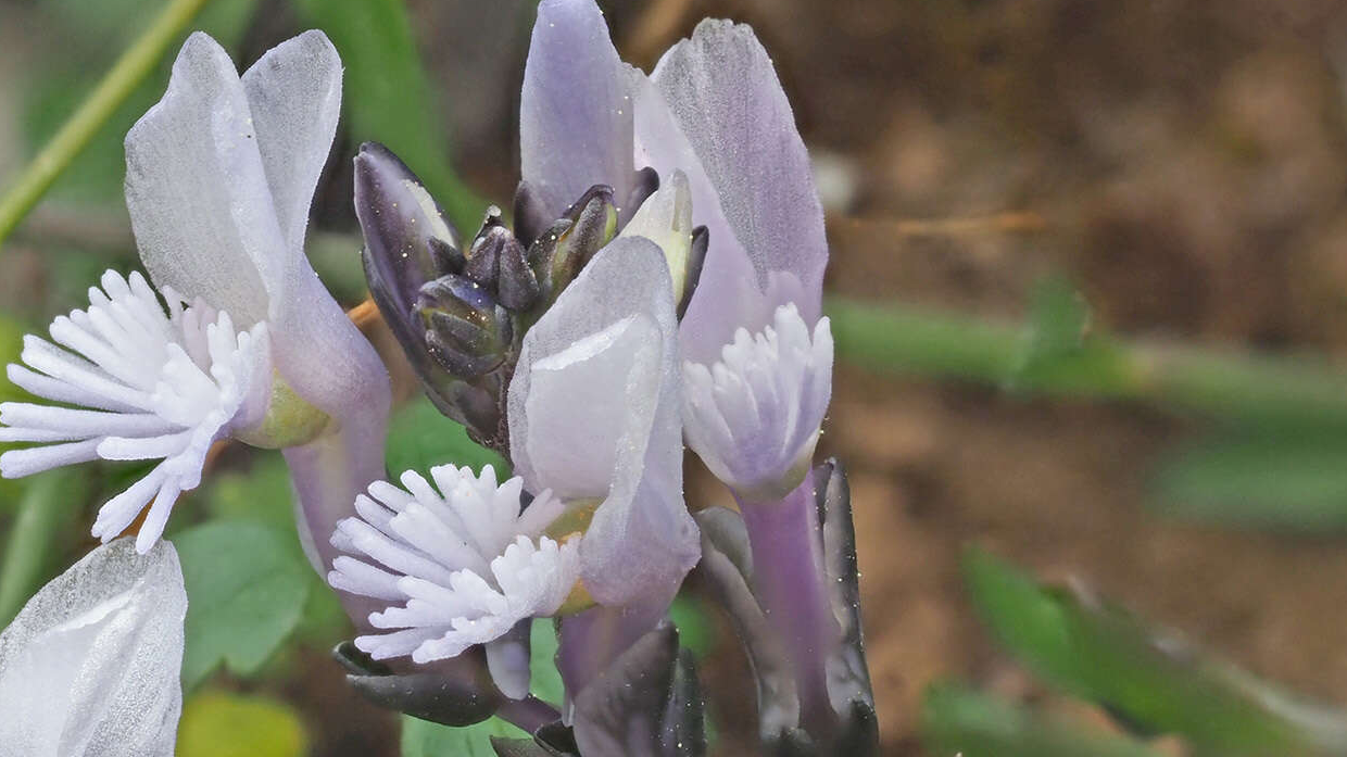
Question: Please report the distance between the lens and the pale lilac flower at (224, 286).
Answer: 9.9 centimeters.

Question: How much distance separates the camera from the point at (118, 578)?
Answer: 9.5 centimeters.

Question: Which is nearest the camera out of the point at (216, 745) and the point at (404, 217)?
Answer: The point at (404, 217).

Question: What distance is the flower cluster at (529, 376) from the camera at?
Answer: 9.1 centimeters.

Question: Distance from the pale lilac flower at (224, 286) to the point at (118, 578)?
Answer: 1.1 centimeters.

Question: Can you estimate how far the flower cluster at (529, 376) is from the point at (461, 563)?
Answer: 0.6 centimeters.

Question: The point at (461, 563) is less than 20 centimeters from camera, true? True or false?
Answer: True.

